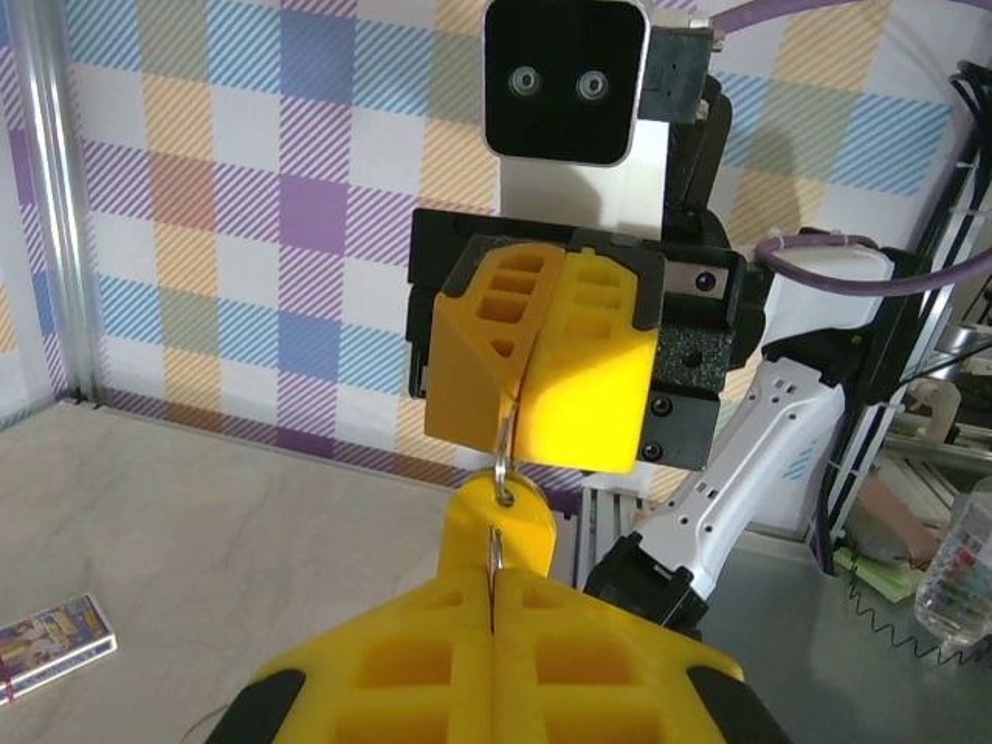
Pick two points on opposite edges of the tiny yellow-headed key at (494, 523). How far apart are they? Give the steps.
Real span ≈ 2.0 cm
Endpoints: (445, 523), (554, 523)
Span in pixels = 554 - 445 = 109 px
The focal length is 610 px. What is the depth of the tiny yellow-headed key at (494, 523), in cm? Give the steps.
Distance = focal length × real span / span in pixels = 610 × 2.0 / 109 = 11.2 cm
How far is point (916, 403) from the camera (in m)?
1.075
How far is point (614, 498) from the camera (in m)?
0.808
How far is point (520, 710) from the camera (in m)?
0.057
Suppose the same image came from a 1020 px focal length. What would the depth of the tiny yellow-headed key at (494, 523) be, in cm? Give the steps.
Distance = focal length × real span / span in pixels = 1020 × 2.0 / 109 = 18.7 cm
